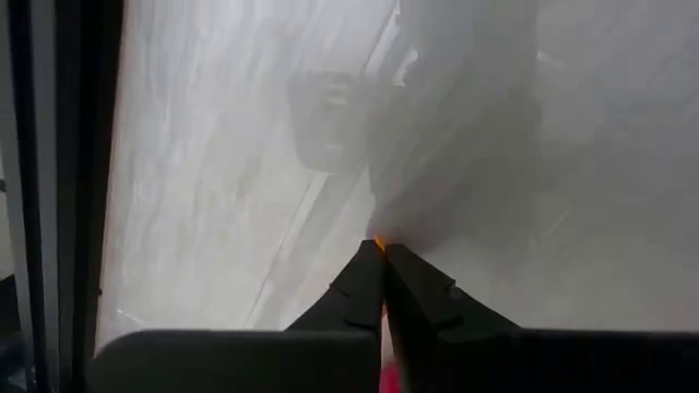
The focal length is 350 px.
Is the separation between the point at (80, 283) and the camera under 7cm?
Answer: Nope
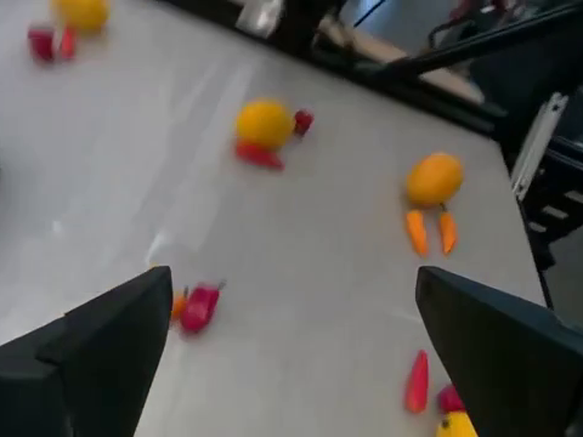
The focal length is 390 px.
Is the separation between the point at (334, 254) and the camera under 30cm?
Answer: Nope
